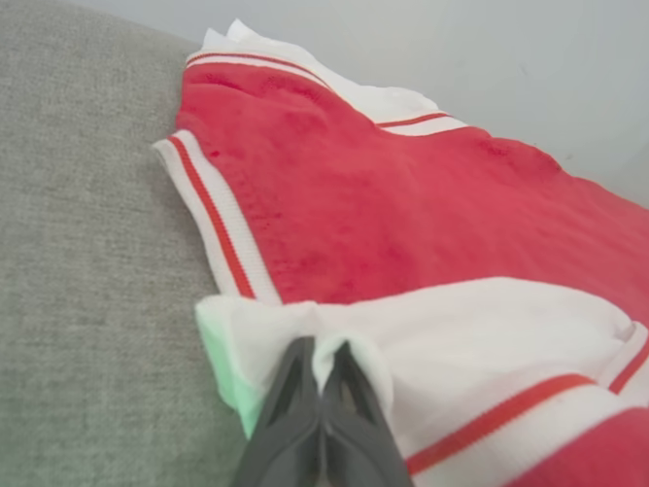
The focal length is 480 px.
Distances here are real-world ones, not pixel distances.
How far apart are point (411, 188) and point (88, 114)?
0.394 feet

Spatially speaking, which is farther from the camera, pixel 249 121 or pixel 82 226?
pixel 249 121

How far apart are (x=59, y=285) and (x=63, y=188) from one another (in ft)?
0.112

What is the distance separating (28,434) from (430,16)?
0.450 meters

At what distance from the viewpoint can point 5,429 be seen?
0.271 ft

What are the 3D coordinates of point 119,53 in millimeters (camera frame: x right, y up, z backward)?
(-84, 77, -196)

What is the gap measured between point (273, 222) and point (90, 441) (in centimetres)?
8.0

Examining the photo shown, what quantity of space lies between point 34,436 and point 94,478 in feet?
0.044

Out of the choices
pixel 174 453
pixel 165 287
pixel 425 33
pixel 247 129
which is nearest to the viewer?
pixel 174 453

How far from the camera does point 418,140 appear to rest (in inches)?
9.29

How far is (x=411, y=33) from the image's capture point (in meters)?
0.441

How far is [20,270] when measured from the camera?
0.106 metres

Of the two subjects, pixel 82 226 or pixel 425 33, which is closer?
pixel 82 226

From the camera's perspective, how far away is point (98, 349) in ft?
0.325

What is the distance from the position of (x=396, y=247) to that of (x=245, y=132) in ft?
0.224

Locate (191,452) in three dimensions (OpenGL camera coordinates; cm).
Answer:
(-2.6, -4.1, -9.1)

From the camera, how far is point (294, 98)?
0.205 meters

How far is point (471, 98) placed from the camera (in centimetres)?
50.3

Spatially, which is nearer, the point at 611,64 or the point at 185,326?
the point at 185,326

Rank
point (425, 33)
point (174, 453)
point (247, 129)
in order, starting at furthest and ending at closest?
point (425, 33) > point (247, 129) > point (174, 453)

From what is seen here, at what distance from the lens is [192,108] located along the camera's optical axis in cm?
17.7

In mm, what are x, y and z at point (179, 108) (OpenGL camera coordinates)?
(-54, 50, -178)

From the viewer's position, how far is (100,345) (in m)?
0.100
